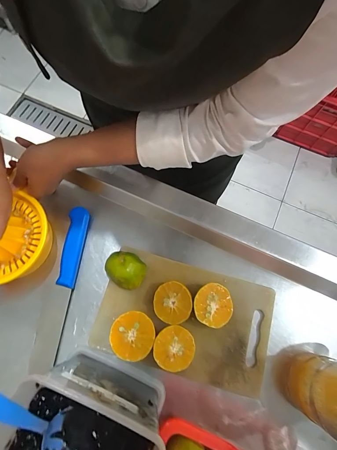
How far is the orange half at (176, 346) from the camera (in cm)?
33.7
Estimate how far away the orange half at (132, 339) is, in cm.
34.2
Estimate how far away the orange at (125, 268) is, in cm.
37.0
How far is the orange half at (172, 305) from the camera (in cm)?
35.4
